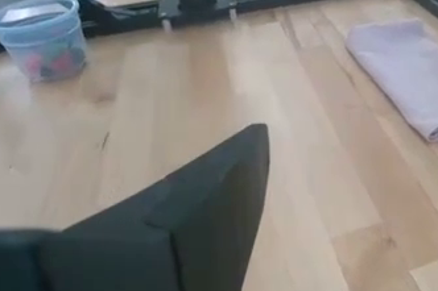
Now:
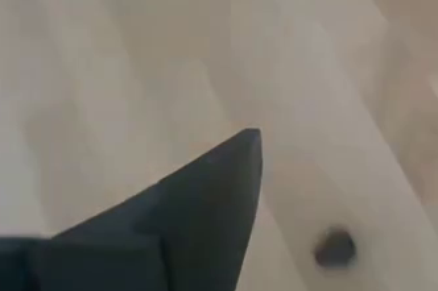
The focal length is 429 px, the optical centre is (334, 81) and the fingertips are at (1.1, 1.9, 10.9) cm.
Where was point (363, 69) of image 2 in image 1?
[350, 254]
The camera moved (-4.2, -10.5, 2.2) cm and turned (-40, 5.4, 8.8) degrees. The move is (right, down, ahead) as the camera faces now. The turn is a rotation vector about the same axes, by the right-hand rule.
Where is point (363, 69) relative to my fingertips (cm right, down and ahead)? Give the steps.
In image 1: (350, 254)
Lens distortion: small
Corrected for the turn = (350, 254) rotated by (40, -5.4, -8.8) degrees = (310, -59)
Parallax in y = -59 − 69 = -128 px
Pixels from centre = -59 − 81 = -140 px
Depth = (focal length × move down − pixels from centre × move ahead) / parallax = (429 × (-10.5) − (-140) × 2.2) / (-128) = (-4504.5 − (-308)) / (-128) = -4196.5 / (-128) = 32.8 cm
Right of the camera = (x − centre x) × depth / focal length = (363 − 334) × 32.8 / 429 = 2.2 cm
Down from the camera = (y − centre y) × depth / focal length = (69 − 81) × 32.8 / 429 = -0.9 cm
From the fingertips = (right, down, depth) − fingertips = (2.2, -0.9, 32.8) − (1.1, 1.9, 10.9) = (1.1, -2.8, 21.9) cm
If I closed now, would that point be between the fingertips? no
